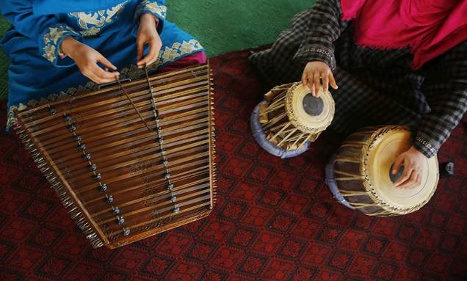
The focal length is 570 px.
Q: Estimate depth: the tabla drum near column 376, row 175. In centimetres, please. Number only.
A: 152.2
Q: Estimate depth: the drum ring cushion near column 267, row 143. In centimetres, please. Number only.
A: 175.9
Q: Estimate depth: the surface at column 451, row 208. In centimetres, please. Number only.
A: 185.8
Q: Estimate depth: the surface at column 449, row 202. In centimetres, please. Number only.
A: 186.2
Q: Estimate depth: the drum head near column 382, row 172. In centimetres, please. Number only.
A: 153.0
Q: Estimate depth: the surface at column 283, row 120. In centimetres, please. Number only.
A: 162.1
